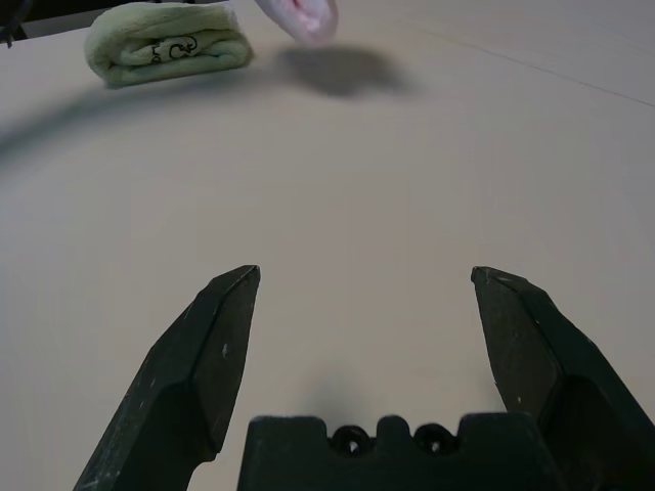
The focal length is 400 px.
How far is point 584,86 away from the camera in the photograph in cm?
41.3

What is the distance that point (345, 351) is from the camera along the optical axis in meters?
0.193

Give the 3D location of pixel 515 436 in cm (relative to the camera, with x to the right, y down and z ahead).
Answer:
(3.0, 2.9, 6.1)

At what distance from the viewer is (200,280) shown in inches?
9.08

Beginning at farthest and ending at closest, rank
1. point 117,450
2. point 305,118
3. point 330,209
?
point 305,118 > point 330,209 > point 117,450

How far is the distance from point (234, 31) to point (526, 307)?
20.32 inches

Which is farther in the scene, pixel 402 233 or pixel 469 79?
pixel 469 79

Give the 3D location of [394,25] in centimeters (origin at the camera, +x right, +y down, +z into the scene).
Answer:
(10.8, -32.5, 59.2)

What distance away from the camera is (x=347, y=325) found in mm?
203

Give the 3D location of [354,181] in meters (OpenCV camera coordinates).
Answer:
(0.024, -0.046, 0.293)

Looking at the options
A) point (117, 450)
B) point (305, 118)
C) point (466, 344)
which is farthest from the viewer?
point (305, 118)

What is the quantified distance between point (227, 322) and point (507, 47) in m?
0.551

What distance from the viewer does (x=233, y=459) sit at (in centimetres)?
16.0

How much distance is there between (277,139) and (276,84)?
129 millimetres

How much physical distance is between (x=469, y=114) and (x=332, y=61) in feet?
0.643

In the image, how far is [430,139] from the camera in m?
0.340

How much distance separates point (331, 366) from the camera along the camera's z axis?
0.188 m

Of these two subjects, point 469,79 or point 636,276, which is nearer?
point 636,276

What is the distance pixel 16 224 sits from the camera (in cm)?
27.5

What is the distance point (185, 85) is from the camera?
45.0 centimetres

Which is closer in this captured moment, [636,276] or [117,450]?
[117,450]

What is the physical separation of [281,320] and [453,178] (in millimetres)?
170

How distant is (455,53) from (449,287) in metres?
0.391
